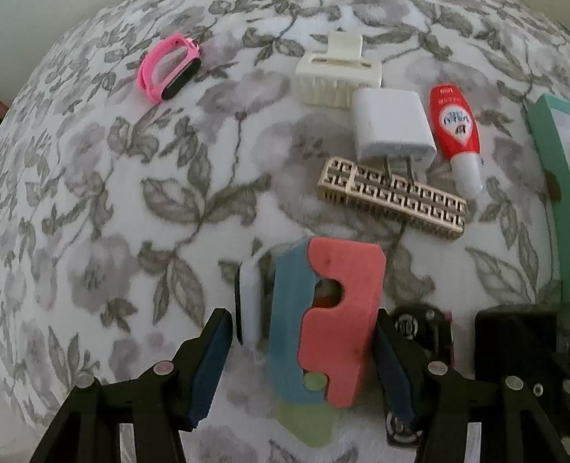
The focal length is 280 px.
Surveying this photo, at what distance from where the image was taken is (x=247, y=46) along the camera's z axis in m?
0.20

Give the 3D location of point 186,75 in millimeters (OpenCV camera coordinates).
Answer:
(-81, -128, 192)

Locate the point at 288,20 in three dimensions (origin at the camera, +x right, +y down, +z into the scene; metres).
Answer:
(0.000, -0.180, 0.188)

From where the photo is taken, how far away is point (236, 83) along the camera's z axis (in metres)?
0.19

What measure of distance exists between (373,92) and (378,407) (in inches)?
6.65

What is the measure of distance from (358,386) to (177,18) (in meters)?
0.39

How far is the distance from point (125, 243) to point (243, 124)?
0.368ft

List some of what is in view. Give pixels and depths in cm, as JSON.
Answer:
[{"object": "red-and-blue foam block", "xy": [326, 322], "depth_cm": 9.7}]

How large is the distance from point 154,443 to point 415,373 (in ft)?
0.24

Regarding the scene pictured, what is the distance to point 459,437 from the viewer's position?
0.04m

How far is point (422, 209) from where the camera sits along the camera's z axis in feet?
0.41

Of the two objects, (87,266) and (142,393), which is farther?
(87,266)

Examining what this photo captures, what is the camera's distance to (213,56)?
0.20 meters

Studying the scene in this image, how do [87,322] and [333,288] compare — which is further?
[87,322]

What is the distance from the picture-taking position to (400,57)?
0.559ft

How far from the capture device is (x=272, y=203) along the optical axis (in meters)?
0.16

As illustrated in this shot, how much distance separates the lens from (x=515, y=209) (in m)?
0.13

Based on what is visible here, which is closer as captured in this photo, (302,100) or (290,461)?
(290,461)
